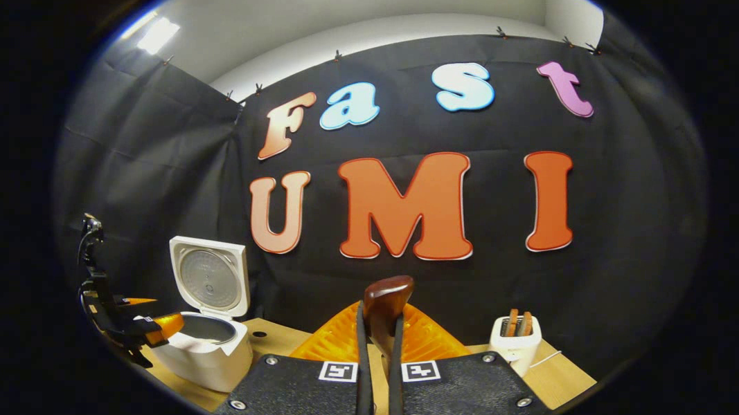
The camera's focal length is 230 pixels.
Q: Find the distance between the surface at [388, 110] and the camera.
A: The depth is 62.0 cm.
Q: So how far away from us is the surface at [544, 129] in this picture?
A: The camera is 43.2 cm from the surface at [544, 129].
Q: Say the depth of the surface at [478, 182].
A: Looks like 49.2 cm.
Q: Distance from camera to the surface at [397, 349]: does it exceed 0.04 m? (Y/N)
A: Y
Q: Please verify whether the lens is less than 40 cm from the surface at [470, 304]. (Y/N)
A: N
